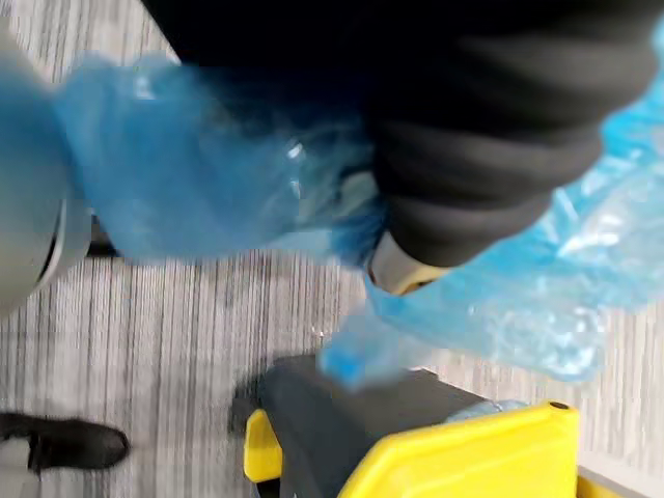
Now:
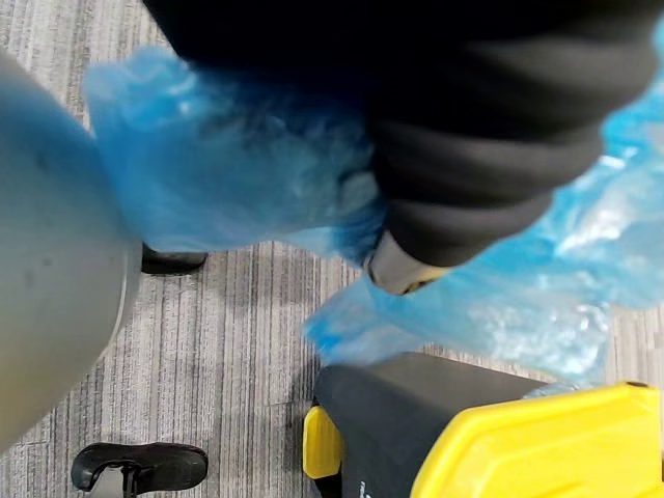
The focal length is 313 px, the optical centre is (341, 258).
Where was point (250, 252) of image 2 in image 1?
hidden
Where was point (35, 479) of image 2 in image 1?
out of view
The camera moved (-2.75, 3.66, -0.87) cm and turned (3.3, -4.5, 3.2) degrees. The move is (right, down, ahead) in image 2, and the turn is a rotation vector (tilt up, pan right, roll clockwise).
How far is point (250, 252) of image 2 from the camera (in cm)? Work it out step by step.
Match in image 1: hidden, so can't triangulate
Depth ≈ 57.9 cm
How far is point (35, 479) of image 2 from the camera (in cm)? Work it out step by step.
Match in image 1: out of view, so can't triangulate
Depth ≈ 45.9 cm
